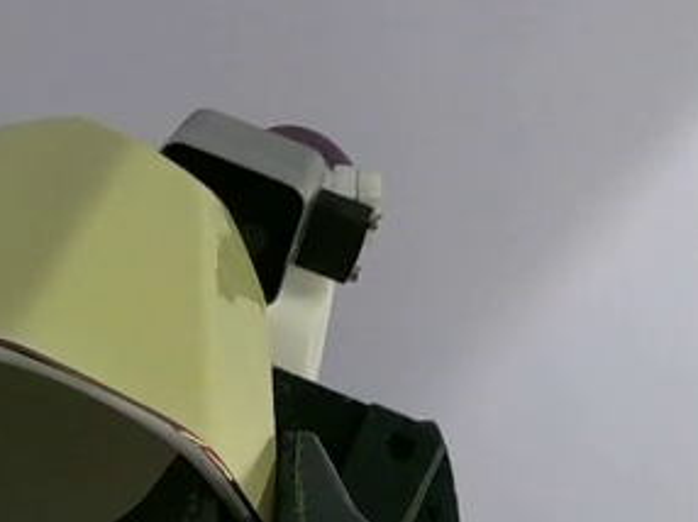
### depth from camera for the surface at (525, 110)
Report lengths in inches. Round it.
32 in

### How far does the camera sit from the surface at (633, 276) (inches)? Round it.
32 in

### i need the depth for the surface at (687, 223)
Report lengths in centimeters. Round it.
81 cm

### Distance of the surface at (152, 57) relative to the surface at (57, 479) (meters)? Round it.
0.66 m

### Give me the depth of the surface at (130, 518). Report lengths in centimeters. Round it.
10 cm

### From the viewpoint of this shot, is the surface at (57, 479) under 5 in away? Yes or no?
No

